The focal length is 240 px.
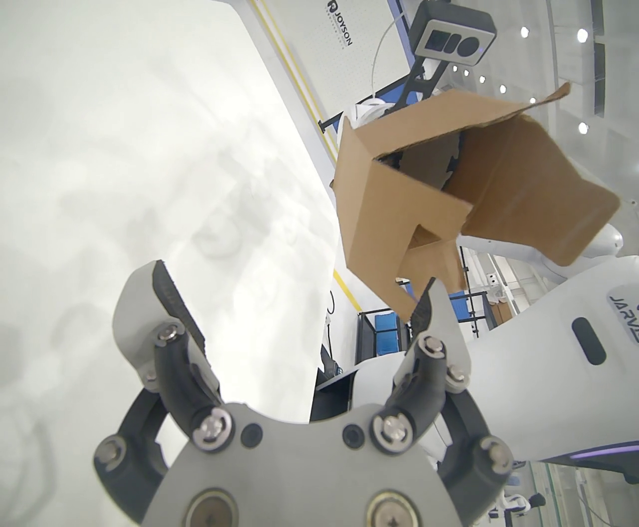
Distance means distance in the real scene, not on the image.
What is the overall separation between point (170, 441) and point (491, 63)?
675.7 cm

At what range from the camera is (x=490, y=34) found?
17.8 centimetres

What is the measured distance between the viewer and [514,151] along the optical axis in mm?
117

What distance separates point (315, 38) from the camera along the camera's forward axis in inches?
91.16

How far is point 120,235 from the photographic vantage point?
0.203m

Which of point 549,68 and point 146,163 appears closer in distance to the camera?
point 146,163

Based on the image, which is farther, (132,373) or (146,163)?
(146,163)

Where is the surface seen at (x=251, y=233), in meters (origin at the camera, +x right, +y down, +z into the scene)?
(-0.083, -0.052, 0.368)

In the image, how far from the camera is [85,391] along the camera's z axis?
15.6 centimetres

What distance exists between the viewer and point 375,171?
132mm

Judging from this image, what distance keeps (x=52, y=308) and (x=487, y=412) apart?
22.21 inches

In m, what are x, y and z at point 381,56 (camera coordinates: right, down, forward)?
(0.767, -2.147, 2.308)

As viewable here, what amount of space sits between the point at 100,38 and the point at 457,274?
1.307 ft

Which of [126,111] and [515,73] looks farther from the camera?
[515,73]

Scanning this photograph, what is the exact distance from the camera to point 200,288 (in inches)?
10.43

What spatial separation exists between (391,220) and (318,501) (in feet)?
0.404

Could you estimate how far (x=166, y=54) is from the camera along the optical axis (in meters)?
0.290

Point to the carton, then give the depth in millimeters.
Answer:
(399,210), 126 millimeters
